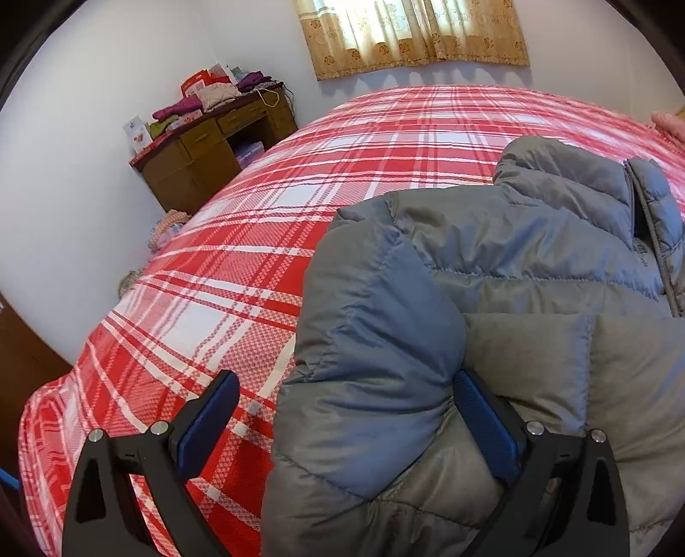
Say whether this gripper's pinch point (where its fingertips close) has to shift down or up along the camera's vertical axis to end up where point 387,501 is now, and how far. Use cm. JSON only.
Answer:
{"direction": "down", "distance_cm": 3.7}

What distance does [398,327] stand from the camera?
0.277ft

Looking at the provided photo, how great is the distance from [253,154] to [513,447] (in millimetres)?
1933

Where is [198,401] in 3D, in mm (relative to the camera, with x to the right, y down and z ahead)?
(-53, 39, 80)

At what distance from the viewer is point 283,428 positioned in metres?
0.078

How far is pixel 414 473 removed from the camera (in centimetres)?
7.6

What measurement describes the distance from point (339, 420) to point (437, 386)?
3.9 cm

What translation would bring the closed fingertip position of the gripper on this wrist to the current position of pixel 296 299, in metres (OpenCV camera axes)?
(-0.029, -0.032, 0.032)

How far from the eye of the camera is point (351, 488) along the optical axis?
2.61 inches

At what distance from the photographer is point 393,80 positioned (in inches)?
55.26

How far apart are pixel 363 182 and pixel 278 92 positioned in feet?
6.730

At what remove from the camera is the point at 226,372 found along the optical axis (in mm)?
102

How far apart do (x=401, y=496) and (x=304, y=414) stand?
47 millimetres

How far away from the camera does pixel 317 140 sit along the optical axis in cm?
41.3

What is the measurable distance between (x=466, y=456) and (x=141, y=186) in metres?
2.032

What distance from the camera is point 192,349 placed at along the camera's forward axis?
154 millimetres

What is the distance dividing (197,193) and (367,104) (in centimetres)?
110.3

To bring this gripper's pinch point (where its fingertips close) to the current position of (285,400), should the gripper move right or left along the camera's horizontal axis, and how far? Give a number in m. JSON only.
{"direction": "left", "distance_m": 0.020}

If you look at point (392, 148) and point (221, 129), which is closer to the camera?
point (392, 148)

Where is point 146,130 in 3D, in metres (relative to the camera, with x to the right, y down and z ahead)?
(-1.226, -1.023, 1.035)

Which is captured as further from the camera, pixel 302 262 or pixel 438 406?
pixel 302 262

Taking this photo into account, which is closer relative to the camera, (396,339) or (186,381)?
(396,339)

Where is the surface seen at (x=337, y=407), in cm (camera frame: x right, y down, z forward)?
(-0.2, 3.5, 7.6)

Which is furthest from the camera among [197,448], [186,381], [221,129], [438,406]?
[221,129]

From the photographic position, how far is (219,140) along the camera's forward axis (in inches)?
48.40

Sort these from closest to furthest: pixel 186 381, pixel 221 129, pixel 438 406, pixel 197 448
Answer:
pixel 197 448, pixel 438 406, pixel 186 381, pixel 221 129

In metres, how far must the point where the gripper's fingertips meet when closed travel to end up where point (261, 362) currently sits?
0.046
